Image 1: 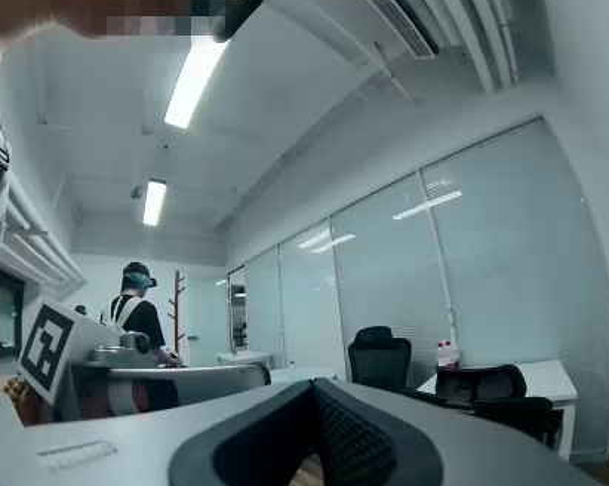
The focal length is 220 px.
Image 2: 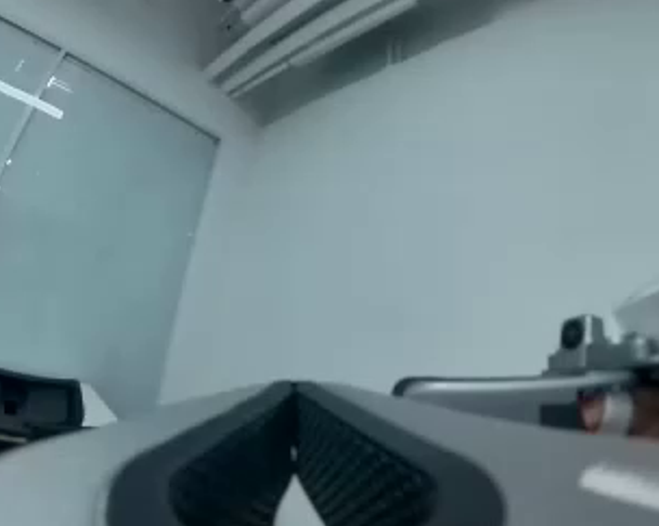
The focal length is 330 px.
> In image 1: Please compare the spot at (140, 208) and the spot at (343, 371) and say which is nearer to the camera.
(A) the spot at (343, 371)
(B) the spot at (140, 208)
A
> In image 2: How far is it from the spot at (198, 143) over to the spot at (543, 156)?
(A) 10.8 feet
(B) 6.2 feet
B
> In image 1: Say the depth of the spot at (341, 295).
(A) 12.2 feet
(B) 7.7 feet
B
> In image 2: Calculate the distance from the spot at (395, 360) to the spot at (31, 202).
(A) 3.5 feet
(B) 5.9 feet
B
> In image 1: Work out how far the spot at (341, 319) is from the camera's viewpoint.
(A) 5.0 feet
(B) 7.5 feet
B
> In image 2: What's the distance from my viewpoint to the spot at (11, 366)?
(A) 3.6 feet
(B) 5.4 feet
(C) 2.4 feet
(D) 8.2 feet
A
